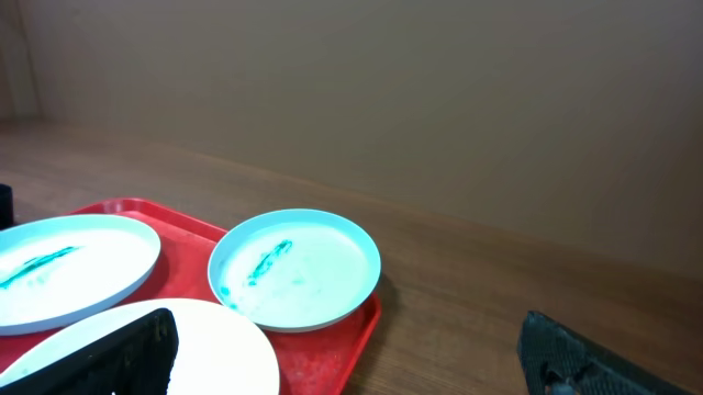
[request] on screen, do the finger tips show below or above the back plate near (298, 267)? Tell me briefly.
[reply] The finger tips appear below the back plate near (298, 267) in the image.
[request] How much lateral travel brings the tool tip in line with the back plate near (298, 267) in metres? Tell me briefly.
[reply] 0.059 metres to the left, more or less.
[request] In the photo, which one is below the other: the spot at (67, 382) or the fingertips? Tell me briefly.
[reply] The spot at (67, 382) appears below the fingertips in the photo.
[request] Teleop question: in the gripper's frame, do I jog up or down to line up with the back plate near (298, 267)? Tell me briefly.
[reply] Shift down.
